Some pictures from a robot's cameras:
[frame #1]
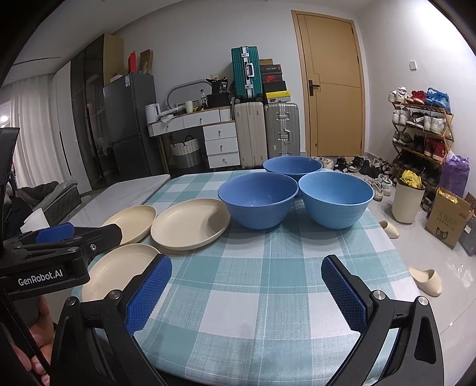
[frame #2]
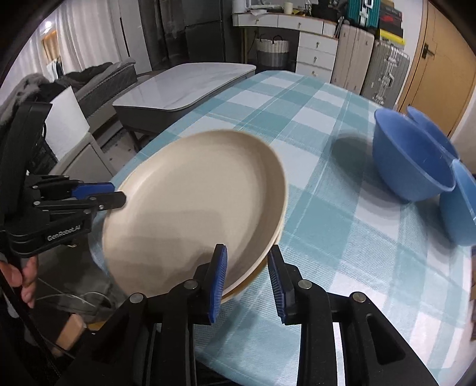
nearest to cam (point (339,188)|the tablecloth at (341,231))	tablecloth at (341,231)
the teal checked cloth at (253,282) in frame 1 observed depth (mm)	277
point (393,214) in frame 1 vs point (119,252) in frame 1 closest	point (119,252) in frame 1
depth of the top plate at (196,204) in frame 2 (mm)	182
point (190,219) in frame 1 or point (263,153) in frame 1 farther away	point (263,153) in frame 1
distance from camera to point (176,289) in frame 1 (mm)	269
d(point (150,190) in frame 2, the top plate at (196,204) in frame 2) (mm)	74
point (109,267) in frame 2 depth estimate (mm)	136
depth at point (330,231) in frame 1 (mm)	359
